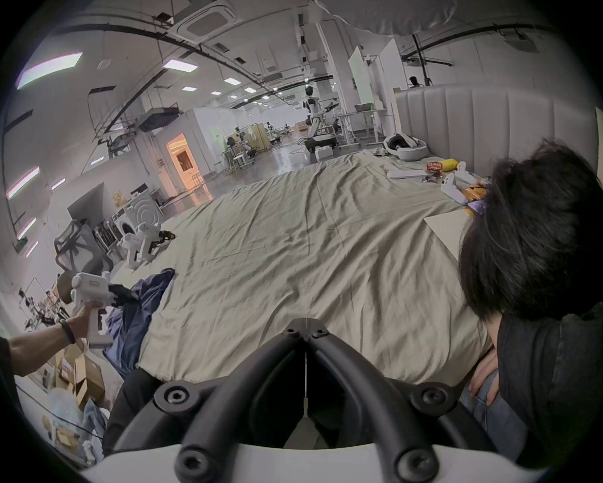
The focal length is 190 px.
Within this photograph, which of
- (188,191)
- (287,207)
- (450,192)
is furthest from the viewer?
(188,191)

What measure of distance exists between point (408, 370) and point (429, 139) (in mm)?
962

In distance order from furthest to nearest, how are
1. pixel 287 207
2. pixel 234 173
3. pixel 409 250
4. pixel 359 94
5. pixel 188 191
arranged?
pixel 188 191 → pixel 234 173 → pixel 359 94 → pixel 287 207 → pixel 409 250

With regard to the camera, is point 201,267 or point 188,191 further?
point 188,191

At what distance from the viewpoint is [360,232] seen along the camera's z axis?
41.9 centimetres

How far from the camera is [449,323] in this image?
7.67 inches

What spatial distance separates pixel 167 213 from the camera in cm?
466.0

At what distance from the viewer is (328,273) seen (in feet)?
1.155

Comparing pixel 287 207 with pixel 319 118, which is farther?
pixel 319 118

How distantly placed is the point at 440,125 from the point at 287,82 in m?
7.367

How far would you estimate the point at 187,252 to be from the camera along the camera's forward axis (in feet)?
2.037

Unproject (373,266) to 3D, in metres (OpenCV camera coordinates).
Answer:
(0.134, 0.045, 0.328)

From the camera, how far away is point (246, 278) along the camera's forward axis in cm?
40.8

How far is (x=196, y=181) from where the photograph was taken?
6431 millimetres

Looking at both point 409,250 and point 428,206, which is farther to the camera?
point 428,206

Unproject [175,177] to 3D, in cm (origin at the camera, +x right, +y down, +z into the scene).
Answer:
(-512.5, -262.8, 618.4)

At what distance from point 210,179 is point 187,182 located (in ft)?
4.281

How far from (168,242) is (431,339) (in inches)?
42.49

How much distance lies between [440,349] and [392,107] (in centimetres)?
374.8

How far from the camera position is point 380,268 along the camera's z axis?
0.320 metres

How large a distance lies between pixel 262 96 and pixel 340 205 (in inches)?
301.85

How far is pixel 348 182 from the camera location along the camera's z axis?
67.4 cm

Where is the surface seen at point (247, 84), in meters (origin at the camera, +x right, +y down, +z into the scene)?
(-2.124, -6.075, 5.341)
